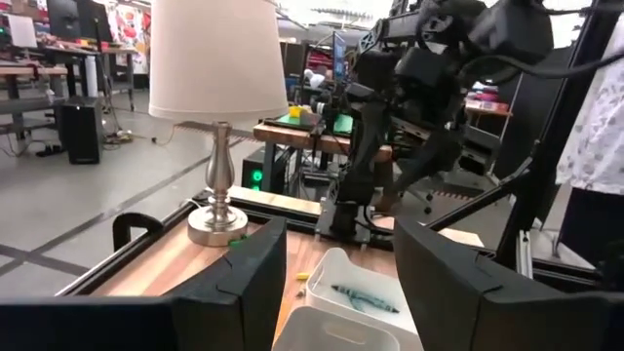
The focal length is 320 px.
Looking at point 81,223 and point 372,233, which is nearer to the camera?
point 372,233

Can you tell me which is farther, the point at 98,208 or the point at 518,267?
the point at 98,208

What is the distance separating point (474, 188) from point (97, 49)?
4.918 m

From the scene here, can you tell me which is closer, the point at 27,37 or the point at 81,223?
the point at 81,223

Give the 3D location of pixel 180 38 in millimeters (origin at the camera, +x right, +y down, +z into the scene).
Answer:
(-202, -212, 477)

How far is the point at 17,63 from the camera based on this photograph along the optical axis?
2977mm

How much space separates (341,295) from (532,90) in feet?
12.323

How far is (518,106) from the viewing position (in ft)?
11.333

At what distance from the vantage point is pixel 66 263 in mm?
1801

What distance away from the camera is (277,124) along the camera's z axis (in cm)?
192.3

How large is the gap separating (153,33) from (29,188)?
2.942 m

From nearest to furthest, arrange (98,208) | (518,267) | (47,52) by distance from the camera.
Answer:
1. (518,267)
2. (98,208)
3. (47,52)

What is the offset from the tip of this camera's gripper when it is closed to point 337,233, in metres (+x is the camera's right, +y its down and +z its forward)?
(0.045, 0.109, 0.622)

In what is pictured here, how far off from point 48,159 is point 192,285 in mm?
4090

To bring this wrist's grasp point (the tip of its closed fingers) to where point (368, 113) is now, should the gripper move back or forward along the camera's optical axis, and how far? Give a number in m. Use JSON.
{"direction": "forward", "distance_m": 0.268}

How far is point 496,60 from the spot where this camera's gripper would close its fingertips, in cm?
30.4

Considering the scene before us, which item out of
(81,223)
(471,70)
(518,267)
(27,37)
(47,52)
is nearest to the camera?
(471,70)

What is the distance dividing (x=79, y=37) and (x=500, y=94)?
5038 mm

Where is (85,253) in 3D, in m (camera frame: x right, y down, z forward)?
(-1.402, 0.459, 1.917)

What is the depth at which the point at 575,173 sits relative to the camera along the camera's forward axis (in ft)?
7.223

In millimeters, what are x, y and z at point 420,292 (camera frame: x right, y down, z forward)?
(29, 31, 85)

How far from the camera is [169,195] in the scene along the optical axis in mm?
2789

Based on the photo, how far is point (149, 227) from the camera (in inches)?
25.15

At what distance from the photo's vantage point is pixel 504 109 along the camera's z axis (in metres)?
3.442

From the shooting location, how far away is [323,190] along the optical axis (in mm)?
2899

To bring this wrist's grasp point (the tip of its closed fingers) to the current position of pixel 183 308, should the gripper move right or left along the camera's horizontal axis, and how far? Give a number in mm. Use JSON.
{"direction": "left", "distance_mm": 25}

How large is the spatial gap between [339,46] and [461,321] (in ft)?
11.098
